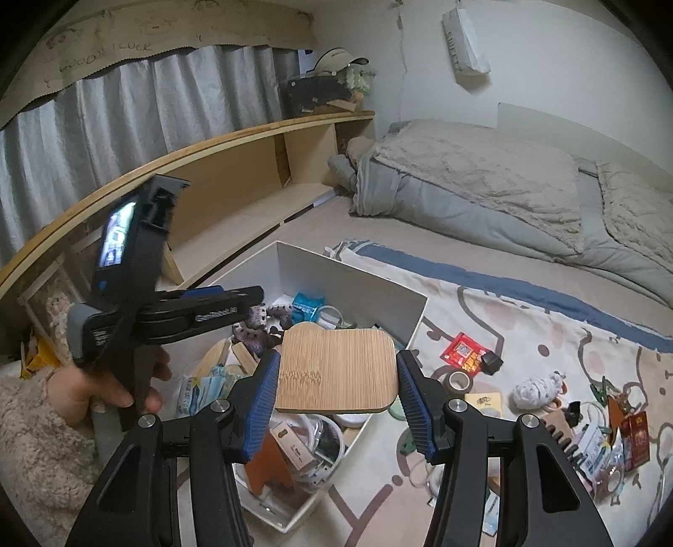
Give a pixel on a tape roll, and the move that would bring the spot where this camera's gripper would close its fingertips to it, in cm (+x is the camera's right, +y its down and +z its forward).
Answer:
[456,381], offset (15.5, 8.5, 17.7)

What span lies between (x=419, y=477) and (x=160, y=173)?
25.78 inches

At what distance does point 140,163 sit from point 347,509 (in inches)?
36.16

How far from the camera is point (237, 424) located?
6.9 cm

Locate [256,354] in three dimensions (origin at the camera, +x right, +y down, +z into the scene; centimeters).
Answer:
(-11.8, 9.3, 35.5)

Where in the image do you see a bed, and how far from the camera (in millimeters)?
(378, 261), 531 millimeters

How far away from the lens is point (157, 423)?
0.194ft

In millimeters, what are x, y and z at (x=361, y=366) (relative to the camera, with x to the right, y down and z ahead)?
(10, 34, 112)

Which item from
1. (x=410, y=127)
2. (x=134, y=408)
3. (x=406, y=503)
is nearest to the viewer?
(x=134, y=408)

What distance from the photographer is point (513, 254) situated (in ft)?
1.900

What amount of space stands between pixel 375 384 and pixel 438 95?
3.781ft

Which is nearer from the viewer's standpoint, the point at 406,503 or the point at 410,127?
the point at 406,503

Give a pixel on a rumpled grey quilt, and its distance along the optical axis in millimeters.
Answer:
[483,185], 604 millimeters

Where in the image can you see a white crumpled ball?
(536,389)

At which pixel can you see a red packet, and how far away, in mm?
(462, 353), 357 mm

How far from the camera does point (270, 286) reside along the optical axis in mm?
446

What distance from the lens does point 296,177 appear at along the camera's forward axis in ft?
3.349

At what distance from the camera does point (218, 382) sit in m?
0.277

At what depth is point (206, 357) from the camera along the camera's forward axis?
0.335m

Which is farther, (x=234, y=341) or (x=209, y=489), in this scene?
(x=234, y=341)

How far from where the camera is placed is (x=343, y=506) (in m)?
0.210

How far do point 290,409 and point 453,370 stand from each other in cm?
28.8
